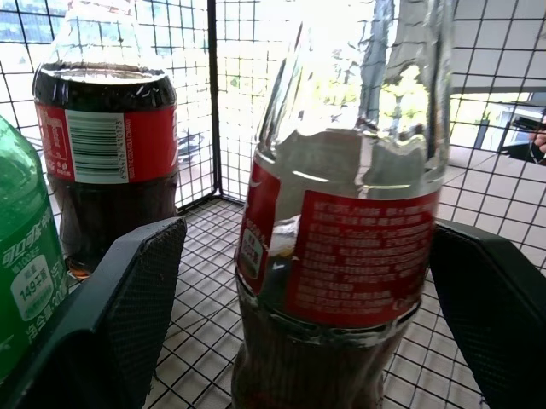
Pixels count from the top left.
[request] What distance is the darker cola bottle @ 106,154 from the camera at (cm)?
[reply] The depth is 13.8 centimetres.
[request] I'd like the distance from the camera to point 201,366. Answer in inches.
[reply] Looks like 6.1 inches.
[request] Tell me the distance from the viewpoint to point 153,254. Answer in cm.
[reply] 7.5 centimetres, roughly.
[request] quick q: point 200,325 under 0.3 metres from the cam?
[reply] yes
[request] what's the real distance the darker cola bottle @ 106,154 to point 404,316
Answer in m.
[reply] About 0.125 metres, straight-line.
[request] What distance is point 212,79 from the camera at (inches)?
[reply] Somewhere near 10.5 inches.
